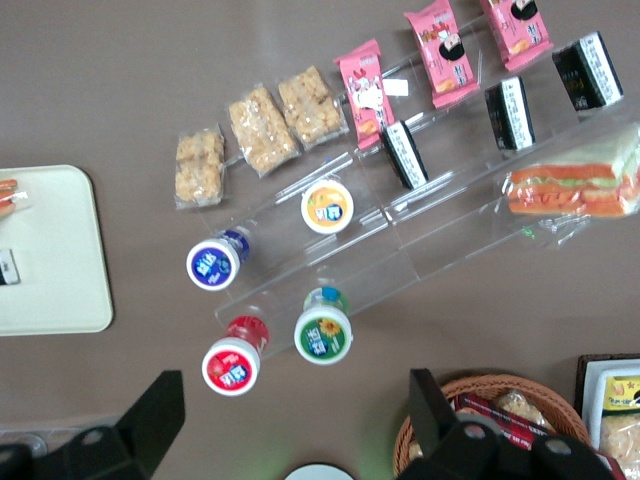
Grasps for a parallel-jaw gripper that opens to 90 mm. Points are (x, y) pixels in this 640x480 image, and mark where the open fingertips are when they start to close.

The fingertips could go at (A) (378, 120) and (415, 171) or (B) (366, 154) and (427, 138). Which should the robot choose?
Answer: B

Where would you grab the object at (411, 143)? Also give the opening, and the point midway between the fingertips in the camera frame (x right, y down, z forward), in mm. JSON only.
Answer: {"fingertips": [[381, 166], [422, 146]], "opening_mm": 51, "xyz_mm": [89, -97, 445]}

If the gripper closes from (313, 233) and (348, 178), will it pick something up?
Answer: Yes

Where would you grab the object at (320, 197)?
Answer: [[296, 193], [360, 216]]

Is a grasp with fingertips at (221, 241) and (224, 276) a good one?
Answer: No

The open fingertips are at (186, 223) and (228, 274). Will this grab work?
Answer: No

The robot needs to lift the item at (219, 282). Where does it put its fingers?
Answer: [[200, 233], [241, 284]]

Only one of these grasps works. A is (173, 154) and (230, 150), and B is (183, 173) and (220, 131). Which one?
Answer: A

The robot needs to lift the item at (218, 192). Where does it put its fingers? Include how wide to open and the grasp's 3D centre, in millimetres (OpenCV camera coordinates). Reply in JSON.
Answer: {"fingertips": [[174, 170], [231, 168]], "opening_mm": 84, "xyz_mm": [-173, -102, 547]}

